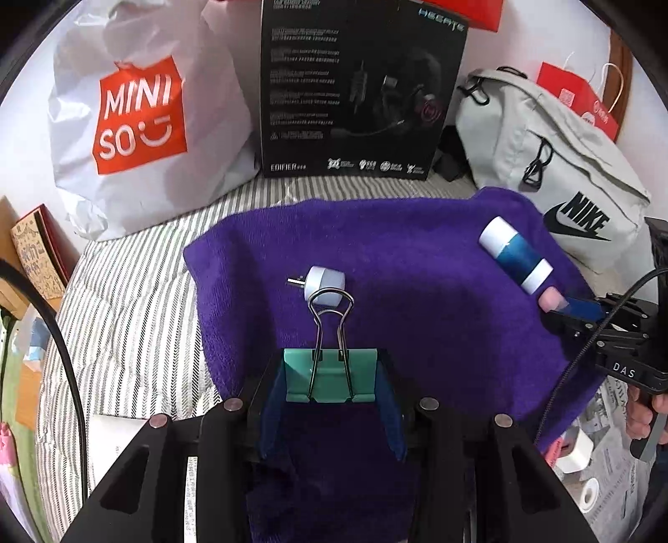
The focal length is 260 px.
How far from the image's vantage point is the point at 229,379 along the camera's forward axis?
4.10 inches

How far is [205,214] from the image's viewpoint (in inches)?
9.03

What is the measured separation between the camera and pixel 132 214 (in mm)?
184

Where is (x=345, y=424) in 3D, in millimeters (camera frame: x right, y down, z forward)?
(8, 72, 124)

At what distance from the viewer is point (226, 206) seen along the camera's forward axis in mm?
238

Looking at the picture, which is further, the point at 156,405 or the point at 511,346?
the point at 511,346

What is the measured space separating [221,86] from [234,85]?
0.075ft

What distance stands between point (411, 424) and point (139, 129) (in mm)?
231

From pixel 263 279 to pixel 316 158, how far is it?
0.17 metres

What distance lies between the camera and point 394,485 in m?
0.10

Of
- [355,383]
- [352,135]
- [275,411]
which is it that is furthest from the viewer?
[352,135]

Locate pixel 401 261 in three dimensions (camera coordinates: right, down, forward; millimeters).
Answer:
(56, -23, 198)

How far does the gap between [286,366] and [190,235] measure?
0.17 meters

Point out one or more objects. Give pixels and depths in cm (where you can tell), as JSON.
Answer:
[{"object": "glossy white MINISO bag", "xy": [137, 121]}, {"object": "teal metal binder clip", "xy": [330, 375], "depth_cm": 10.8}]

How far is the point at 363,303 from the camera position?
17.2 cm

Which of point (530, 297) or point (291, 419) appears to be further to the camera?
point (530, 297)

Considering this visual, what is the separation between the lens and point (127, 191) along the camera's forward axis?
158 mm

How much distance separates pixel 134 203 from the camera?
174 mm
